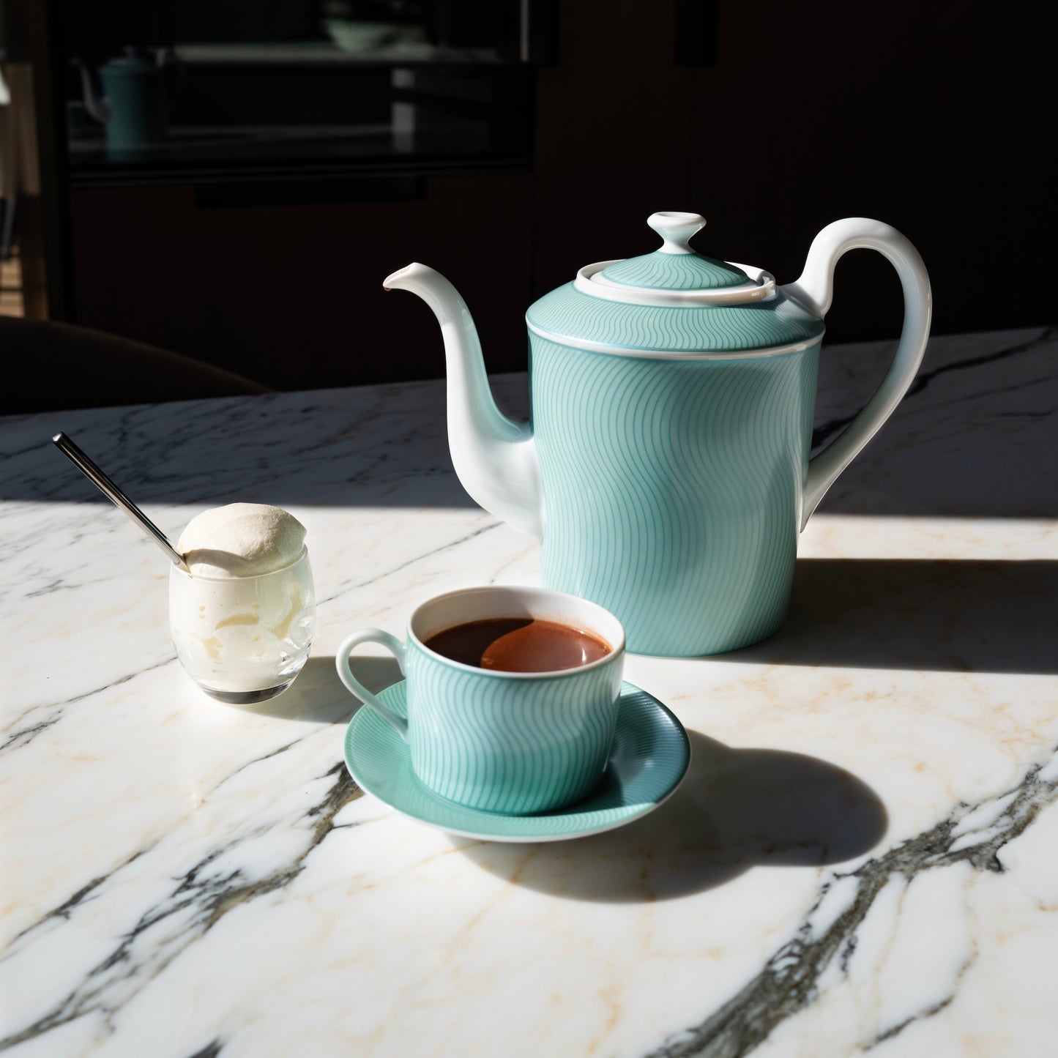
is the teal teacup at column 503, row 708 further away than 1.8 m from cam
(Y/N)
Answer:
N
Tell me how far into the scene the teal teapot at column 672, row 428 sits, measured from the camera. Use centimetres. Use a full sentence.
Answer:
The camera sees the teal teapot at column 672, row 428 at a depth of 88.0 cm.
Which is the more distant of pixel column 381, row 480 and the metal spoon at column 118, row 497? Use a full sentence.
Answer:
Of pixel column 381, row 480 and the metal spoon at column 118, row 497, the one with the larger depth is pixel column 381, row 480.
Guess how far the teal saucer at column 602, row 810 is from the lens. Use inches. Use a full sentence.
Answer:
The depth of the teal saucer at column 602, row 810 is 30.5 in.
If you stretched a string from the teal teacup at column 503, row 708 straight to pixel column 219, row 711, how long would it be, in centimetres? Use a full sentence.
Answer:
The segment joining the teal teacup at column 503, row 708 and pixel column 219, row 711 has a length of 18.4 cm.
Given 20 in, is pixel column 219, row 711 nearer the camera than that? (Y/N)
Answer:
N
